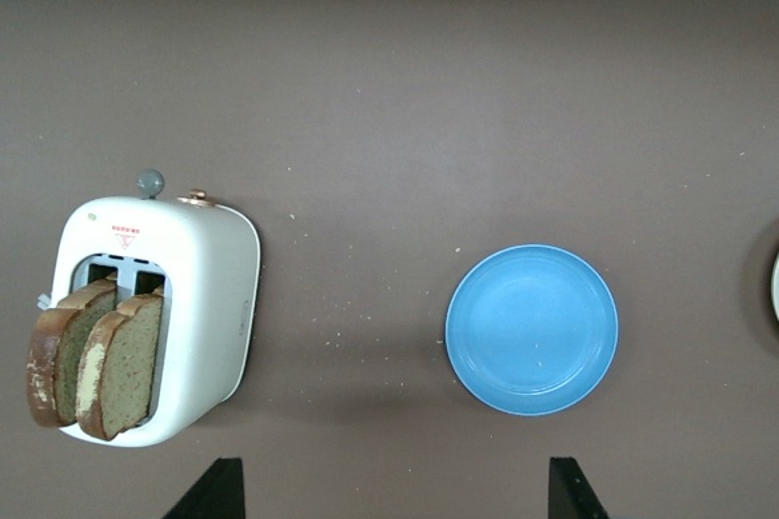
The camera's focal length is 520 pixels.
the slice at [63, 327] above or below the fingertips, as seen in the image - Above
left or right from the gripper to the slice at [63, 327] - Left
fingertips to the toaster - 353 mm
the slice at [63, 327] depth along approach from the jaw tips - 217 mm
